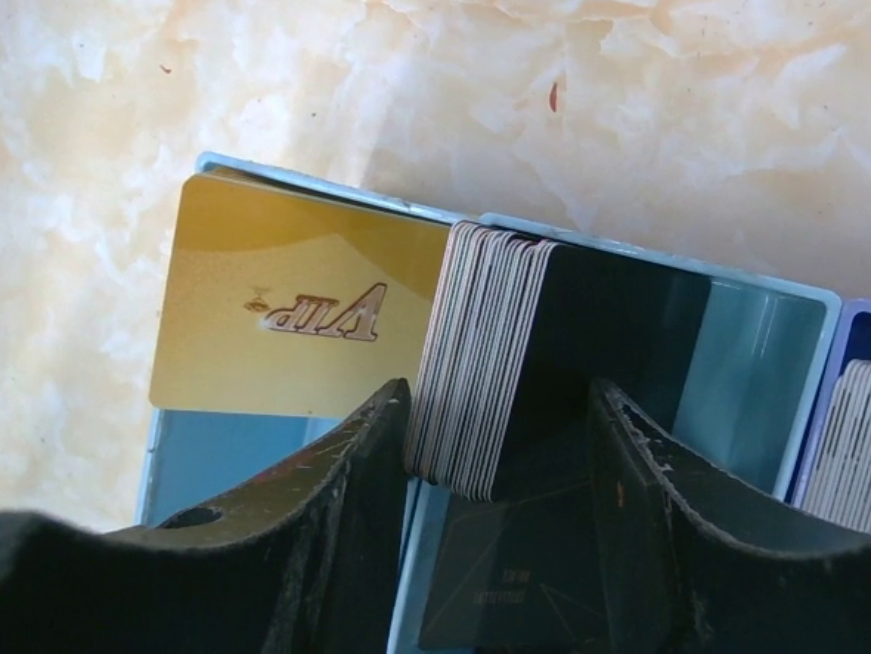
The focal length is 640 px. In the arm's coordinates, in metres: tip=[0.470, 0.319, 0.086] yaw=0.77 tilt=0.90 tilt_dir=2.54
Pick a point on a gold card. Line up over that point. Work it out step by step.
Gold card: at (303, 273)
Spot straight below the gripper: (501, 392)
Error right in the image ≈ -0.049 m
Error up in the image ≈ 0.028 m
Image right, in the arm's axes = (cos(yaw), sin(yaw)) = (cos(0.77), sin(0.77)) = (0.718, 0.696)
Image up, in the arm's axes = (-sin(yaw), cos(yaw)) = (-0.696, 0.718)
Move = error right · image right + error up · image up = -0.049 · (0.718, 0.696) + 0.028 · (-0.696, 0.718) = (-0.055, -0.014) m
Goal = tip + move = (0.470, 0.319) + (-0.055, -0.014) = (0.415, 0.305) m
Distance to move = √((-0.055)² + (-0.014)²) = 0.057 m
Lined up before moving (within 0.02 m)? 0.057 ≥ 0.02, so no
